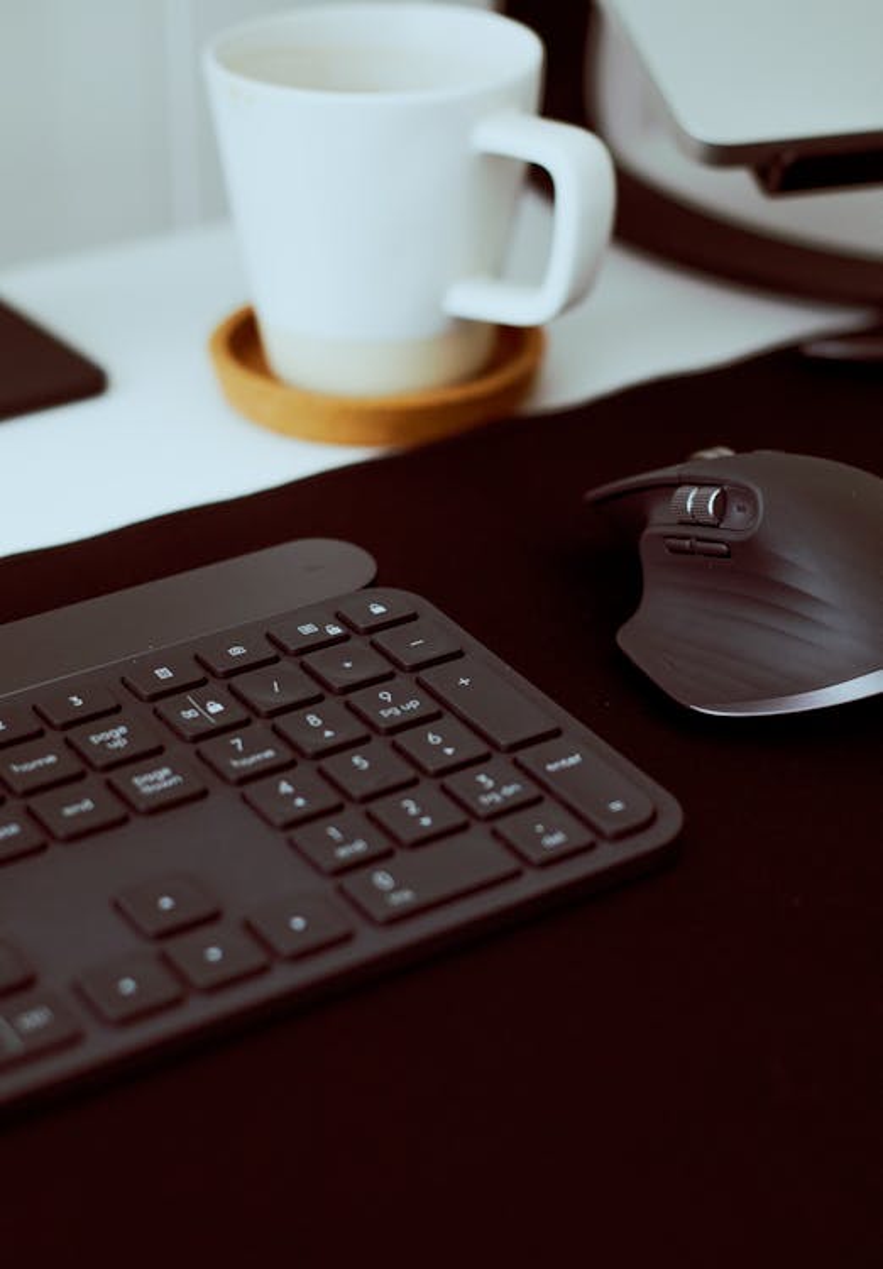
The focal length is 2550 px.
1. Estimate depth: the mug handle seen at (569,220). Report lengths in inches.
Somewhere near 25.5in.
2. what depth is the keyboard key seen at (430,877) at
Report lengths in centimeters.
It's roughly 50.1cm from the lens.
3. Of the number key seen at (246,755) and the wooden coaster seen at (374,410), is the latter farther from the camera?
yep
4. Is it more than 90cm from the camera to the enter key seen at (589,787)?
nope
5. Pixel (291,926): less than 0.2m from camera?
nope
